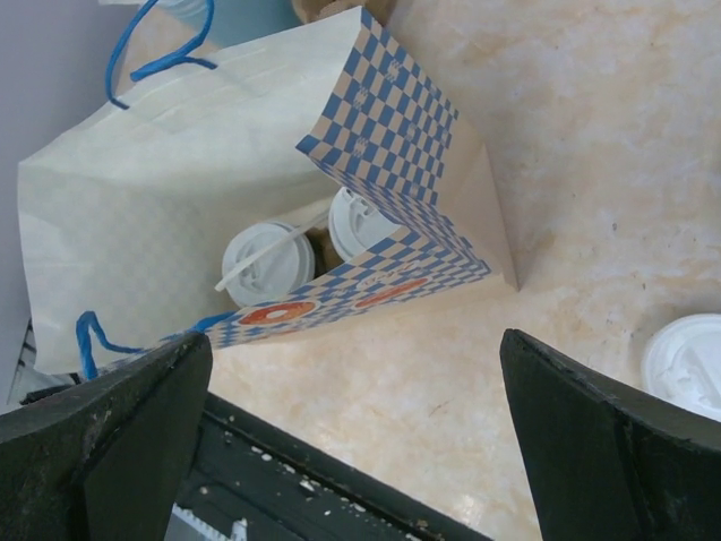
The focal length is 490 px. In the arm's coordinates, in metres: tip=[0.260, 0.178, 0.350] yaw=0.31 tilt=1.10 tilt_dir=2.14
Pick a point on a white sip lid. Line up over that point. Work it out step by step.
White sip lid: pixel (715, 365)
Where the gripper would land: (523, 351)
Gap right in the image ≈ 0.143 m
Gap up in the image ≈ -0.011 m
Image right, in the arm's axes = (cos(yaw), sin(yaw)) = (cos(0.31), sin(0.31)) = (0.952, 0.305)
Image up, in the arm's axes = (-sin(yaw), cos(yaw)) = (-0.305, 0.952)
Move = gap right * image right + gap up * image up = 0.143 * (0.952, 0.305) + (-0.011) * (-0.305, 0.952) = (0.139, 0.033) m
Target = tip + move = (0.260, 0.178) + (0.139, 0.033) = (0.399, 0.211) m
Distance to move = sqrt(0.139^2 + 0.033^2) = 0.143 m
Lined up before the move (within 0.02 m)? 0.143 >= 0.02, so no
